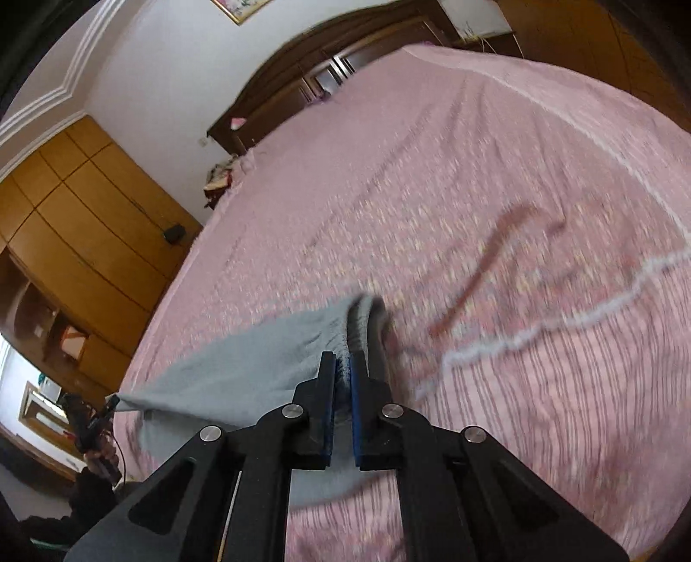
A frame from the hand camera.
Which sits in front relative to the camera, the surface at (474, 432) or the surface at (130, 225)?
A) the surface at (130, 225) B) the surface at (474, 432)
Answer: B
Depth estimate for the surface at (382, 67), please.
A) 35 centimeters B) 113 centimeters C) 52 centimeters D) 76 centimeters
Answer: B
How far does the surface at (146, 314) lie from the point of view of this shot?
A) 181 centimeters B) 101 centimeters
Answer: A
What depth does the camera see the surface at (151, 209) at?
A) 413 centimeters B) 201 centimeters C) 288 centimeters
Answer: B
